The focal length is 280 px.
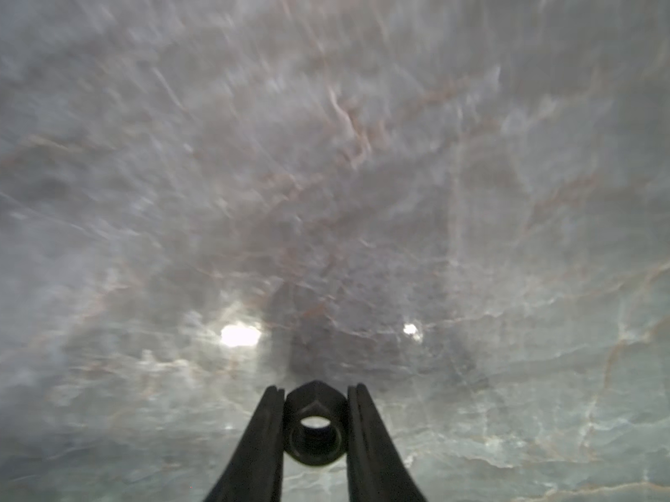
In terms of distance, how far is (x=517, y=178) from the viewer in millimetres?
93

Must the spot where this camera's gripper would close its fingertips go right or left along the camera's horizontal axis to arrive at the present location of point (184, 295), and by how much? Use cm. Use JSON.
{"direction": "left", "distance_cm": 4.6}

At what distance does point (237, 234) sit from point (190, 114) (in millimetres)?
38

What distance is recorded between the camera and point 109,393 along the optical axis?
0.344ft

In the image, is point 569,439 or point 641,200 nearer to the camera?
point 641,200

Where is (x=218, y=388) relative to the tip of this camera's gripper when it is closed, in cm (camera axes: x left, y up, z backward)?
(3.7, -0.1, -1.0)

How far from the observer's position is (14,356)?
10.0cm

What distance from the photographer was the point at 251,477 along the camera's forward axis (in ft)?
0.199

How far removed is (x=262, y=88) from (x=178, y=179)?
3.8 centimetres

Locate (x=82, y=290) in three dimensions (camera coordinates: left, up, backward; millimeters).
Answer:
(93, -14, -95)

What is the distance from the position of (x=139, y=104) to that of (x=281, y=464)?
0.108 metres

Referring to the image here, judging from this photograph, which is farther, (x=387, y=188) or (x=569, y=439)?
(x=569, y=439)

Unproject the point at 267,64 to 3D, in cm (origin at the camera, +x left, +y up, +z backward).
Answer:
(2.1, 5.2, -8.2)

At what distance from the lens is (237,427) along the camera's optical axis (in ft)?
0.361

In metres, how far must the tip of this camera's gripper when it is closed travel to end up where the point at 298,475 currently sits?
0.043

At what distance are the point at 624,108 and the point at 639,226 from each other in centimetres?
3.5

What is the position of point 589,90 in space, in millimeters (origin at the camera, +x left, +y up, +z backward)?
(-74, 44, -88)

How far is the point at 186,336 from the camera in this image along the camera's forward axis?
0.101m

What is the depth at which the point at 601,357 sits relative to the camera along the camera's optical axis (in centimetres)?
10.9

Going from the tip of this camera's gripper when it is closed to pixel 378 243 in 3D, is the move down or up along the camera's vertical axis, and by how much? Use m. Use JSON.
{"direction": "up", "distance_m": 0.051}

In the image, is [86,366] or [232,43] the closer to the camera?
[232,43]

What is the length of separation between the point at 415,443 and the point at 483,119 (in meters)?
0.111

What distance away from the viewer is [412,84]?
85 millimetres

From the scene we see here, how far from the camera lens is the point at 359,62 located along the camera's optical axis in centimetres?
8.3

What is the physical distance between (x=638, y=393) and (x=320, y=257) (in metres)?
0.124
